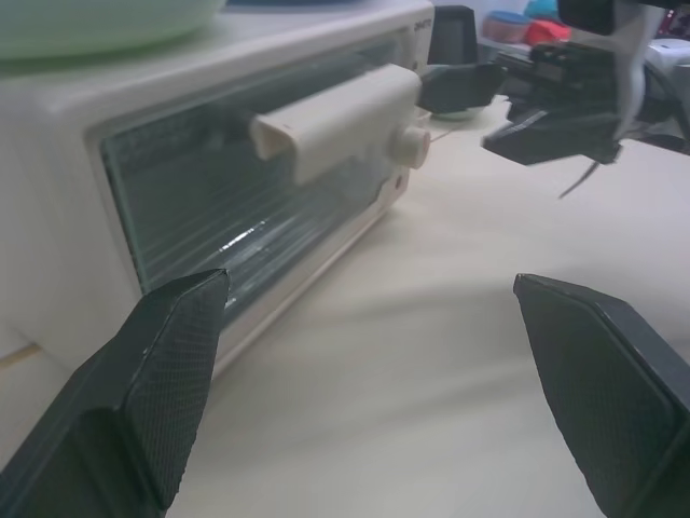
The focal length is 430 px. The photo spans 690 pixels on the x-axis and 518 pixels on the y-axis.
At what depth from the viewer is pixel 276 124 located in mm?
169

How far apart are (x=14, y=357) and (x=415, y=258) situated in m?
0.278

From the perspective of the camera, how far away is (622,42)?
0.701ft

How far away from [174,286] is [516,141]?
0.599 feet

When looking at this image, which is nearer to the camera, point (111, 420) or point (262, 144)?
point (111, 420)

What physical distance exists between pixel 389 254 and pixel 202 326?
0.906 ft

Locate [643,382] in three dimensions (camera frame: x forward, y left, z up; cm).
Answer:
(6.1, -4.4, -1.8)

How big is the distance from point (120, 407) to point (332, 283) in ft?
0.861

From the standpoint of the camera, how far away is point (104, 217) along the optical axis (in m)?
0.140

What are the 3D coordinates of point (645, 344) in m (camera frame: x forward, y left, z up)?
(0.065, -0.046, -0.013)

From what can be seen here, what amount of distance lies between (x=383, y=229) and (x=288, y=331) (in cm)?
14.5

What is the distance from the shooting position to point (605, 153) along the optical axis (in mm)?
225

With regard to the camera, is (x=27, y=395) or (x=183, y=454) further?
(x=27, y=395)

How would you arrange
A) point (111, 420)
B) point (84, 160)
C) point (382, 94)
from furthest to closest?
point (382, 94), point (84, 160), point (111, 420)

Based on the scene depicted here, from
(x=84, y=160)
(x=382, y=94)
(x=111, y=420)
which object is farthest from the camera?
(x=382, y=94)

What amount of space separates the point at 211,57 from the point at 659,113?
0.792ft

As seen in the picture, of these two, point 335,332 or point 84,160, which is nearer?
point 84,160

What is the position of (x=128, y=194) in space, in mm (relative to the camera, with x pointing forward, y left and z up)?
(152, 78, 24)

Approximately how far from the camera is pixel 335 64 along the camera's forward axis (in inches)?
8.80

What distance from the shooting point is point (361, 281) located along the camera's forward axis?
1.052ft

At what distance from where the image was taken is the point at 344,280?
0.320m

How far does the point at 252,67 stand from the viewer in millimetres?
173

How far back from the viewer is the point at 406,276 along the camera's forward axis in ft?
1.082
